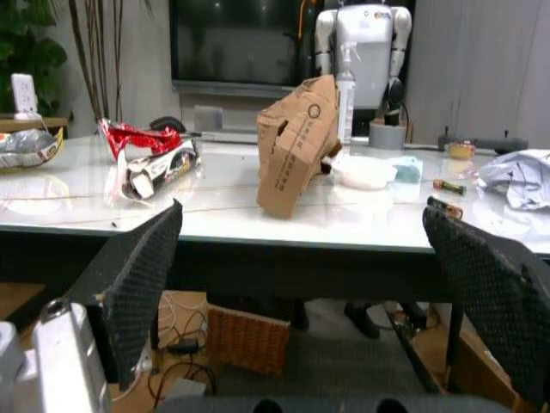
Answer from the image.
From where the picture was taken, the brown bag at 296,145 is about 26.0 centimeters away.
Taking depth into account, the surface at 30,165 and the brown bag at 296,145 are 37.1 centimeters apart.
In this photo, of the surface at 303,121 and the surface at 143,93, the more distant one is the surface at 143,93.
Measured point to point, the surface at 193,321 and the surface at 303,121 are 138.0 centimeters apart.
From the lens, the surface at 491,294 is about 9.0 centimeters away.
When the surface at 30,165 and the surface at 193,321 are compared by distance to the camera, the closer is the surface at 30,165.
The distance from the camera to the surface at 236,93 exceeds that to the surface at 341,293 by 213.5 centimeters.
